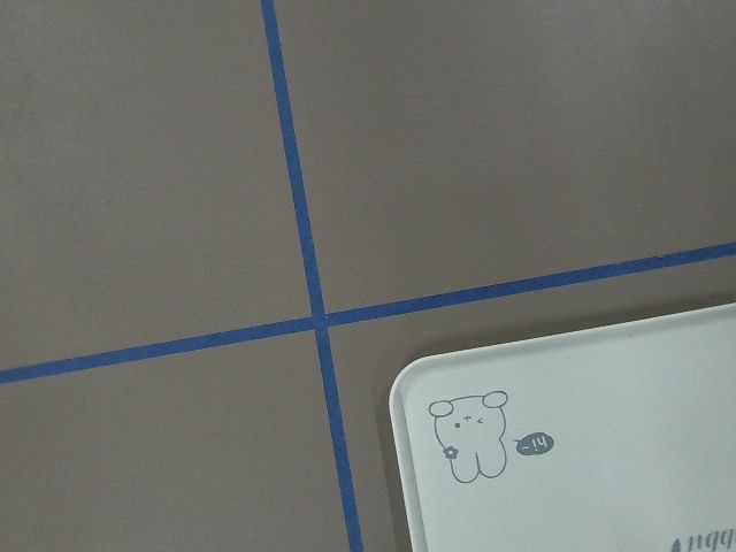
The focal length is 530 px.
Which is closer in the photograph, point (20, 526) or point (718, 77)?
point (20, 526)

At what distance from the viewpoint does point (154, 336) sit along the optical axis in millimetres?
405

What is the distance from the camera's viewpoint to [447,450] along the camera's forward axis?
399 millimetres

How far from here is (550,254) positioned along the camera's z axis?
413 mm

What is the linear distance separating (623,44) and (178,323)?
412 mm

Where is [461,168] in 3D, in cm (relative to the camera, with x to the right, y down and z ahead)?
(7.2, -8.6, 41.7)

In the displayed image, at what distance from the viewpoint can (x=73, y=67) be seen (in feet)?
1.375

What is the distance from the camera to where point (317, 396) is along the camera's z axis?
0.404 metres

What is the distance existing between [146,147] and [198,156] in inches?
1.61

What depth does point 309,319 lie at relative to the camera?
408 millimetres

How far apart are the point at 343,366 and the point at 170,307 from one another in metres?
0.139

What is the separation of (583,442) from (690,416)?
83 mm

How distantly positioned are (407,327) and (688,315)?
20.9cm

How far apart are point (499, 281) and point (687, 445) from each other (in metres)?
0.186

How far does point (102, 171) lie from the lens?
0.414 metres

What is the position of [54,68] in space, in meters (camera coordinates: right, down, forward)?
(-0.247, -0.166, 0.419)

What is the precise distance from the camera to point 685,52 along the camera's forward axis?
42.4cm

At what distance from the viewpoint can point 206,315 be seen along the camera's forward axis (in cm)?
40.7

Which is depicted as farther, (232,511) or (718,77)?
(718,77)

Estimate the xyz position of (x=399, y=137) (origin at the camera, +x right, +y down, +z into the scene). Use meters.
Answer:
(0.024, -0.111, 0.418)
